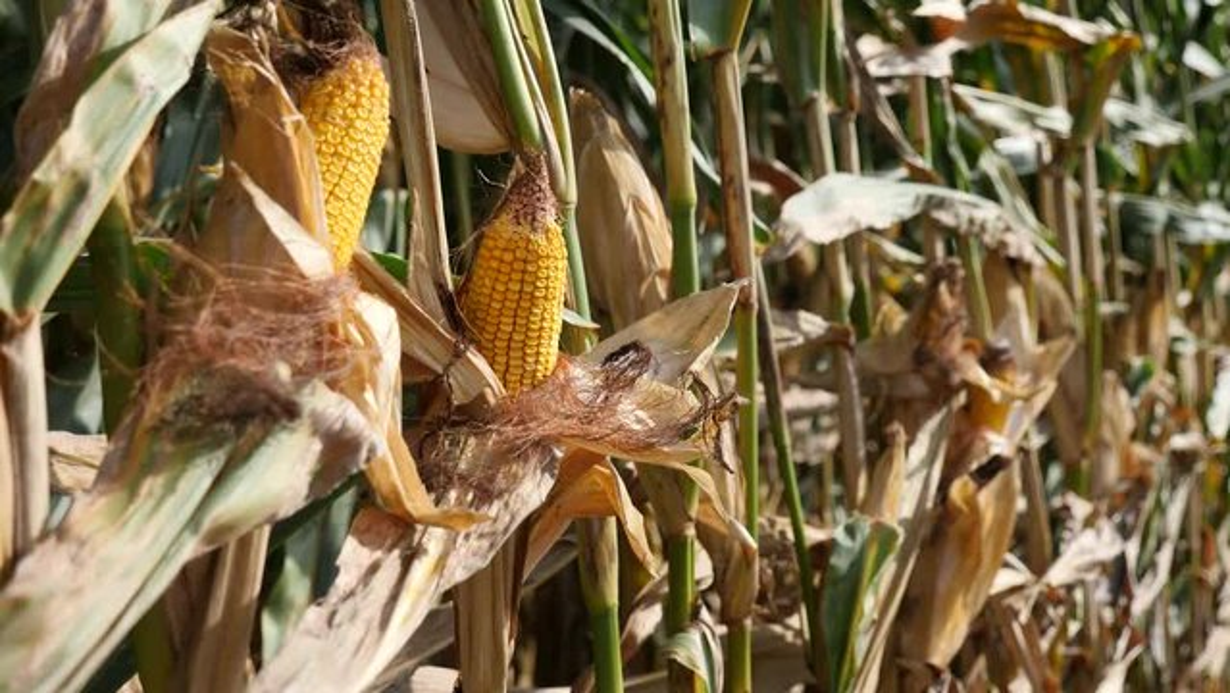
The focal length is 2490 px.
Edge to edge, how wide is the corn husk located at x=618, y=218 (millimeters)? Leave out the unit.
74
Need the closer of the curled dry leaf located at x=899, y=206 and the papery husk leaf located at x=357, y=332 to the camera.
papery husk leaf
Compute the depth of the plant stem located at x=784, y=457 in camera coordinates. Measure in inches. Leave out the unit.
89
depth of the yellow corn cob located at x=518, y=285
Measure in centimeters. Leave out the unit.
169
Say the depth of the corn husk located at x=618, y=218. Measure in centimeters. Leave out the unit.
213
